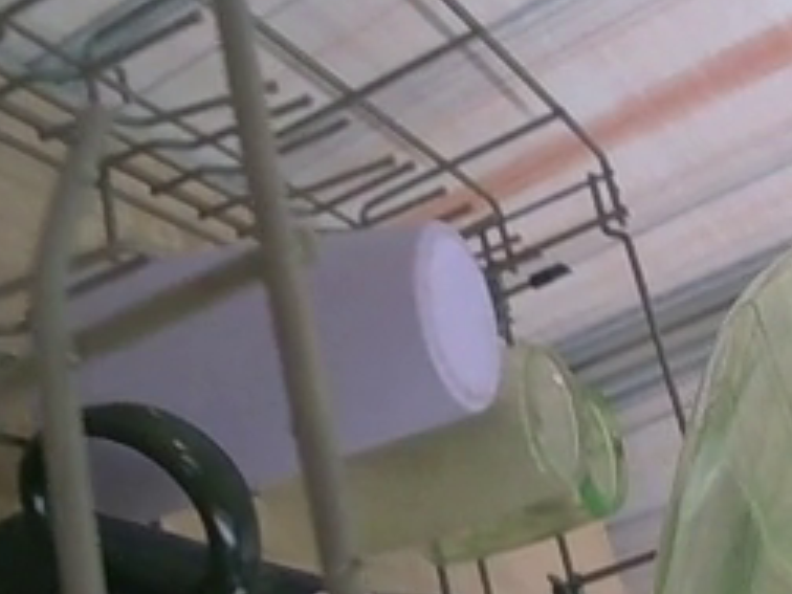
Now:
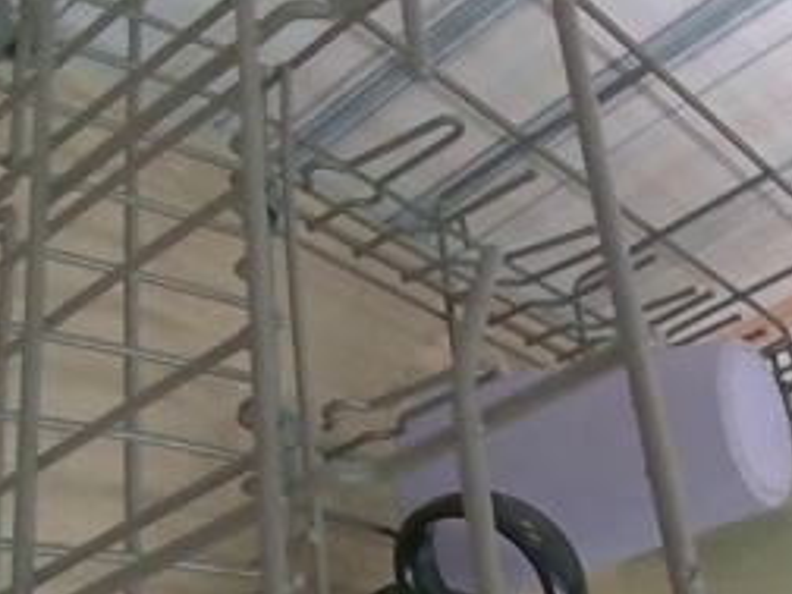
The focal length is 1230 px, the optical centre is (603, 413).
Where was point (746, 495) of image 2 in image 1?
[445, 397]
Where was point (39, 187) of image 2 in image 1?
out of view
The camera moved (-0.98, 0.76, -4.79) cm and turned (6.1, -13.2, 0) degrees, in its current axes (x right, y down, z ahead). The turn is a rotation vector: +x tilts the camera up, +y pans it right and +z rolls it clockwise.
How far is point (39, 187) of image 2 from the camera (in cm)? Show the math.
Same point in image 1: out of view, so can't triangulate
Depth by eye ≈ 32.6 cm
